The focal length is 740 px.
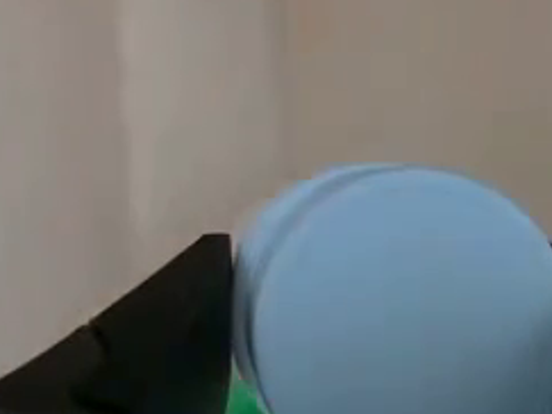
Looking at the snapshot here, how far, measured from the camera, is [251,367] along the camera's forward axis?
0.273 feet

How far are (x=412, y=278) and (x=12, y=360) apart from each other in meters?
0.172

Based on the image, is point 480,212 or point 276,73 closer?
point 480,212

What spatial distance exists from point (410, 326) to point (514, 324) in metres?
0.011

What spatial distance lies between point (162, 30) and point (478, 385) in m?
0.172

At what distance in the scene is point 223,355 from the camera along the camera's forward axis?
9.4cm

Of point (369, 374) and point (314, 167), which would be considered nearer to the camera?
point (369, 374)

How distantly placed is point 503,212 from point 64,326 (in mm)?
168

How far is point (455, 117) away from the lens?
0.224 m

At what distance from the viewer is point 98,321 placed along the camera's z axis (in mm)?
78

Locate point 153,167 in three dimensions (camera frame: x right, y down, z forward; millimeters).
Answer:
(-37, -12, 223)

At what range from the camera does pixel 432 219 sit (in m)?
0.081

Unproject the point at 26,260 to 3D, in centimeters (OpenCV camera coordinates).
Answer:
(-7.5, 1.6, 22.2)

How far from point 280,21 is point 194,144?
0.047m

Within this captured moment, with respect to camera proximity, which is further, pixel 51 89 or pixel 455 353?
pixel 51 89

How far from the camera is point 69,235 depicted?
8.74 inches

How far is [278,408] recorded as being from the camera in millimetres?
81

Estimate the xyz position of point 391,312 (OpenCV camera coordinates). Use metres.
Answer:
(0.012, 0.011, 0.080)

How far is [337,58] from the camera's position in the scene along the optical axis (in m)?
0.224

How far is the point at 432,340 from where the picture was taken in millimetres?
80

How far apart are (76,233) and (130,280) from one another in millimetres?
22
